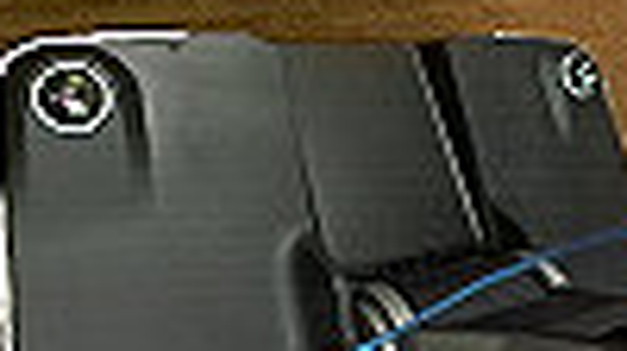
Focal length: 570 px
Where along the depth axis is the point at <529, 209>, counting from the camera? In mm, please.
Its depth is about 582mm.
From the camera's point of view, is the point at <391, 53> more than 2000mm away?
no
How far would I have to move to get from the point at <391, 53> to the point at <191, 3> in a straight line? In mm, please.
The distance is about 241mm.
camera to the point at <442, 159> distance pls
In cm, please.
It's roughly 60.5cm from the lens.
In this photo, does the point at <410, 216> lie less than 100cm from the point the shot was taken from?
yes
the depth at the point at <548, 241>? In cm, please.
The depth is 57.5cm.
